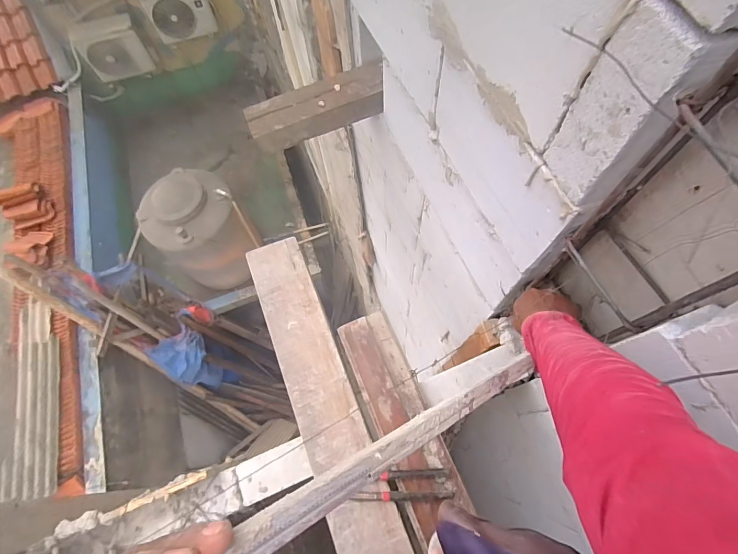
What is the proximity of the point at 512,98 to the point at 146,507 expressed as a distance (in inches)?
35.34

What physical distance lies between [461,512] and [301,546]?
1510 millimetres

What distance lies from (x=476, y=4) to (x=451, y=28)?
77mm

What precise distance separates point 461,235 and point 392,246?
78.5cm

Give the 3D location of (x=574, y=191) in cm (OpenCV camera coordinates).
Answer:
(23.6, -9.8, 43.2)

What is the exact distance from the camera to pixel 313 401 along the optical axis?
0.70 meters

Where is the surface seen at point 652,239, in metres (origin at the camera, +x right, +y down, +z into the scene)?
(0.341, -0.046, 0.451)

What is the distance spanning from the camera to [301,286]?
30.55 inches

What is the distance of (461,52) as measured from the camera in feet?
1.78

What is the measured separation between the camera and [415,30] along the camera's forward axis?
2.127 ft

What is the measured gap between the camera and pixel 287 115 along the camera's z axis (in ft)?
3.19

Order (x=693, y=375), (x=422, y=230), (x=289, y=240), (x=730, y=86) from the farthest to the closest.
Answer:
(x=422, y=230) → (x=289, y=240) → (x=693, y=375) → (x=730, y=86)

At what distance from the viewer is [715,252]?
38.5 cm

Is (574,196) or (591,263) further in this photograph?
(591,263)

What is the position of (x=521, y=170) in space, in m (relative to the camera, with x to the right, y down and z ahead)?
(0.207, -0.144, 0.512)

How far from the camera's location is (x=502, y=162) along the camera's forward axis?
1.802 feet

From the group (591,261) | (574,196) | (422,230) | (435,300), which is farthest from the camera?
(435,300)

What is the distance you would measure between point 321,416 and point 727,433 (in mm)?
557

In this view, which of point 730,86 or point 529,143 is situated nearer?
point 730,86

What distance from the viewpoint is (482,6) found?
0.46 metres

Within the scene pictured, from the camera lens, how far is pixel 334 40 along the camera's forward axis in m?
1.12

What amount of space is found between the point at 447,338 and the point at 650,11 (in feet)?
3.58

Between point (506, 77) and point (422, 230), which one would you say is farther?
point (422, 230)
